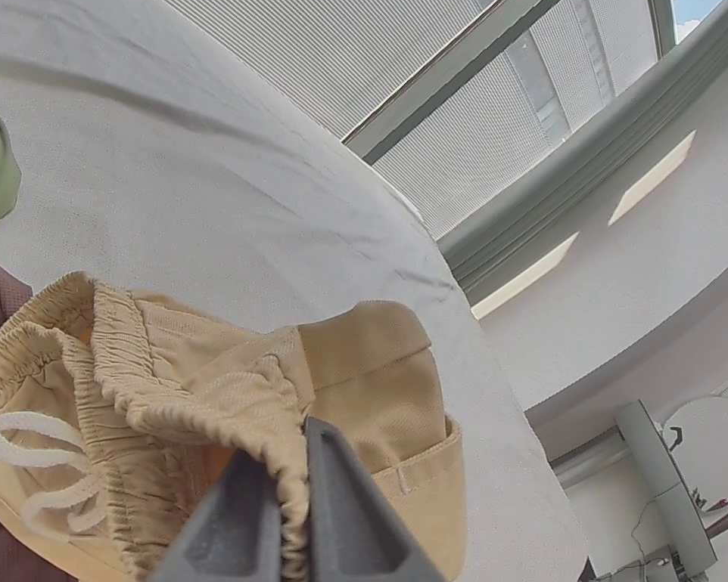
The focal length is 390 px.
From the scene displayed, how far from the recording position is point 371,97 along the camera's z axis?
55.94 inches

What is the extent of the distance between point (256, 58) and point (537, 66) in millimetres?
1144

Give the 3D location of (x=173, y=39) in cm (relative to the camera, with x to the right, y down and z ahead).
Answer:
(-39.2, -53.0, 65.6)

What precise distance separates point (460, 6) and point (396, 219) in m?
0.849

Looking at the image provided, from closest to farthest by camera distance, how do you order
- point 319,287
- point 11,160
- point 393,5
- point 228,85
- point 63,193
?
1. point 11,160
2. point 63,193
3. point 319,287
4. point 228,85
5. point 393,5

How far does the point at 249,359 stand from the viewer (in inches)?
3.91

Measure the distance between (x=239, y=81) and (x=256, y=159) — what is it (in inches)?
14.70

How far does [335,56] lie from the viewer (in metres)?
1.228

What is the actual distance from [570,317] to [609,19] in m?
1.430

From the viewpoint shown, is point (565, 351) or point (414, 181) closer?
point (414, 181)

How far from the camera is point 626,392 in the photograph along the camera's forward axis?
2238mm

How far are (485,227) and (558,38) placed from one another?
93.1cm

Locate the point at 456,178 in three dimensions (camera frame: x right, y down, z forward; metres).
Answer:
(0.438, -0.507, 1.768)

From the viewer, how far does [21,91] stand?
0.850 ft

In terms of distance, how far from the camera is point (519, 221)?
1996 mm

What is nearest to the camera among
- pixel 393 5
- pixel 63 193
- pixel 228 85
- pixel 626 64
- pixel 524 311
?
pixel 63 193

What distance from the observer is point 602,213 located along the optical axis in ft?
6.615

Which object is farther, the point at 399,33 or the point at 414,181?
the point at 414,181

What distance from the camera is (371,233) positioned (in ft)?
3.071

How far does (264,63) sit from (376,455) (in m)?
1.360

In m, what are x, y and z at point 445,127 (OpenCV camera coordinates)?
(0.349, -0.652, 1.519)

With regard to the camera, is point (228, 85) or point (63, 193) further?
point (228, 85)

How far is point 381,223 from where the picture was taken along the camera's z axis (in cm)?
107.1
